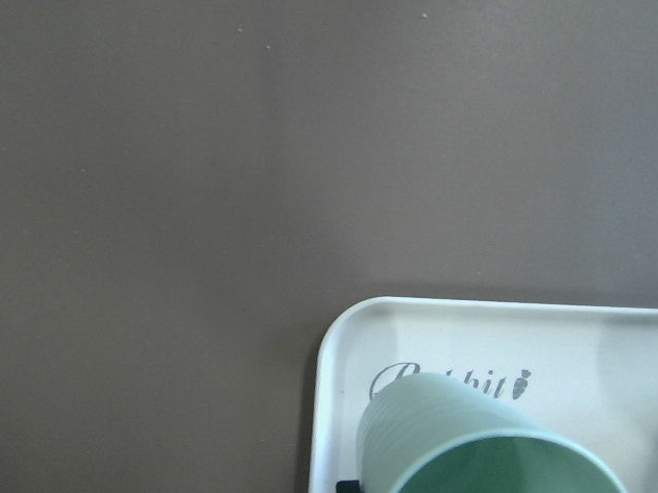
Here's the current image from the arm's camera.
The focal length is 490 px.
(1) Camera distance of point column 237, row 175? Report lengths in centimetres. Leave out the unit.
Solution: 25.4
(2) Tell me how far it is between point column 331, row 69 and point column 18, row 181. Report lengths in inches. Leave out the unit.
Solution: 6.7
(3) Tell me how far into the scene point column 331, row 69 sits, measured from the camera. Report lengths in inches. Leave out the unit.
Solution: 10.2
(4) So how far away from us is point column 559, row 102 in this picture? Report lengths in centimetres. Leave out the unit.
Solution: 26.9
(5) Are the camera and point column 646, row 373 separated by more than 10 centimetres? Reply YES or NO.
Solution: YES
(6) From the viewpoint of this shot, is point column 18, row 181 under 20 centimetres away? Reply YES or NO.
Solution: NO
